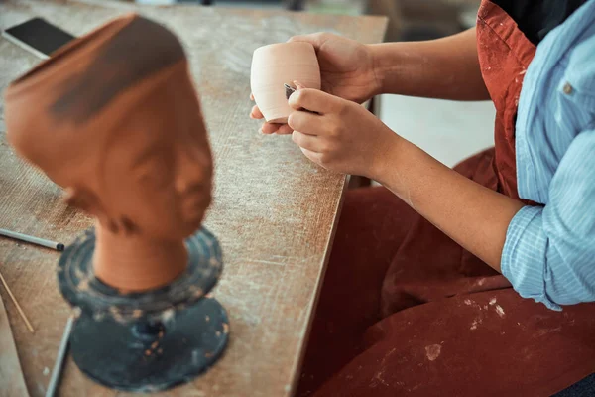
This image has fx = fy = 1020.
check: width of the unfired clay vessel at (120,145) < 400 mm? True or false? True
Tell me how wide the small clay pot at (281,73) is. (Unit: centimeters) 8.4 cm
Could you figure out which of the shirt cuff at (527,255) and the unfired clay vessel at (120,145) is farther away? The shirt cuff
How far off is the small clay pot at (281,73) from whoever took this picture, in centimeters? 113.8 cm
